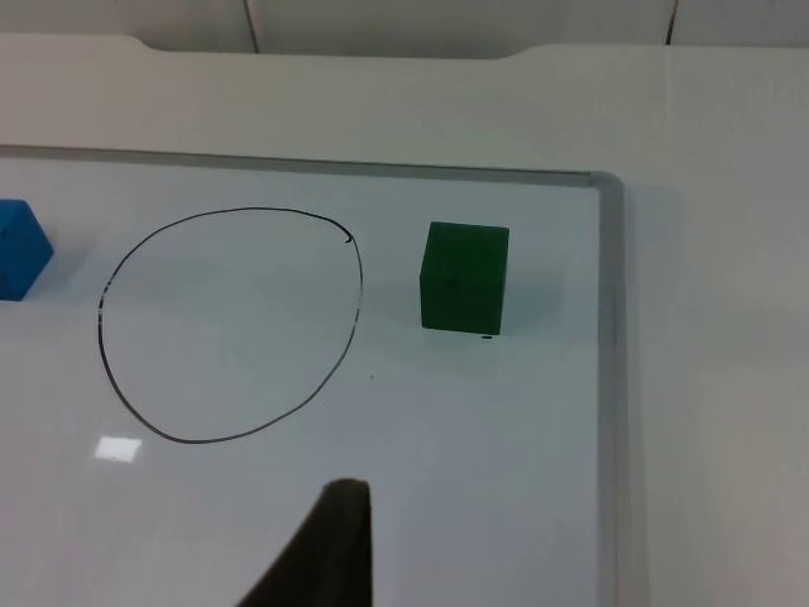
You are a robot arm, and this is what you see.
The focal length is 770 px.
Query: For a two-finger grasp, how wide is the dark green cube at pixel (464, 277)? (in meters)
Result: 0.050
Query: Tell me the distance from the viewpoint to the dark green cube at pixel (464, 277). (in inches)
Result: 17.8
